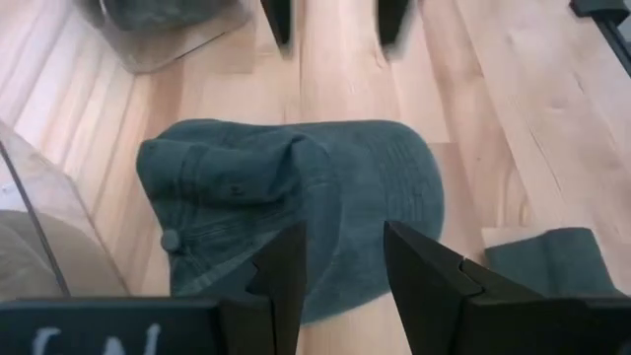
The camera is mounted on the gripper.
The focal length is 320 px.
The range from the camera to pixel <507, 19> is 361 millimeters.
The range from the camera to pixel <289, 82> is 312 millimeters.
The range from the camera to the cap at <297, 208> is 205 millimeters.
